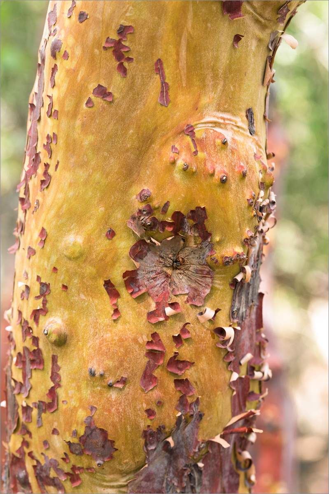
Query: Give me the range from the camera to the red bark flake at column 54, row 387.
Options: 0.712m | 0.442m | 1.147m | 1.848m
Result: 0.442m
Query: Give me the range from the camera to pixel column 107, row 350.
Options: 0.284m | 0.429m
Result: 0.429m
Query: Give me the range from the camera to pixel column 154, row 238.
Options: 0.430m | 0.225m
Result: 0.430m
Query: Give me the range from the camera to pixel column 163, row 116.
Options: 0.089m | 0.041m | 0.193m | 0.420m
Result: 0.420m
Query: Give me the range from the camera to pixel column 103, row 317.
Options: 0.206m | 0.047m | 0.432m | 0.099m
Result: 0.432m
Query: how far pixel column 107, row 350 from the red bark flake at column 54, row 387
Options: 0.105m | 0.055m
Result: 0.055m
